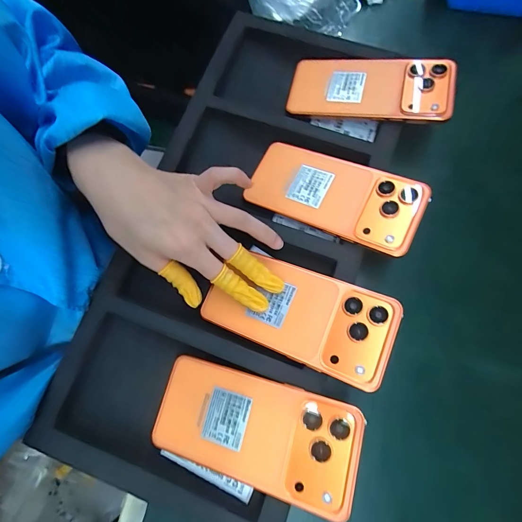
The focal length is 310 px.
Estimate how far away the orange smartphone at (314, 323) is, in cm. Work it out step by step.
Edges: (211, 287), (387, 364)
Real span across the line of sight: about 16.4 cm
Apparent span = sqrt((387 - 211)^2 + (364 - 287)^2) = 192 px
Depth = focal length * real span / apparent span = 310 * 16.4 / 192 = 26.5 cm
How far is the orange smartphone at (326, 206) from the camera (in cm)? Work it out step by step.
Edges: (256, 167), (419, 223)
Real span across the line of sight: about 16.6 cm
Apparent span = sqrt((419 - 256)^2 + (223 - 167)^2) = 172 px
Depth = focal length * real span / apparent span = 310 * 16.6 / 172 = 29.9 cm
